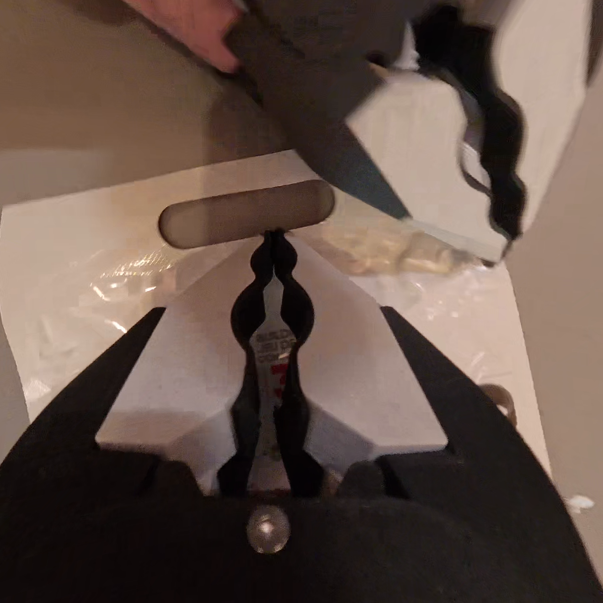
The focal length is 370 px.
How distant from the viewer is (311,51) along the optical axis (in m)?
0.07

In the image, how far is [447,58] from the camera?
0.10 meters

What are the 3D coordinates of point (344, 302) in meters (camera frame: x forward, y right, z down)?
(0.098, 0.011, 0.000)

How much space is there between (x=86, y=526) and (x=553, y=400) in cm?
17.9

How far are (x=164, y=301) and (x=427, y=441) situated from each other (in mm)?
117

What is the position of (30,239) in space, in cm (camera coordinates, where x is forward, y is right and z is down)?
(14.5, -11.5, -2.7)

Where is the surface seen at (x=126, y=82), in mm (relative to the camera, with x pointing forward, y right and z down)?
(146, -76, -95)

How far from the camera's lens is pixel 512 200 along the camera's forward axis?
0.13 m

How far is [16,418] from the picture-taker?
0.484 feet

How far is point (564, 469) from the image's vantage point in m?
0.17

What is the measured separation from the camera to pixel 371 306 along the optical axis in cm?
9.8

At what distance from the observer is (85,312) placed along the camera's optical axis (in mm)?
148

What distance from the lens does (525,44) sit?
0.295 feet

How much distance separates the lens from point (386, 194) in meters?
0.11
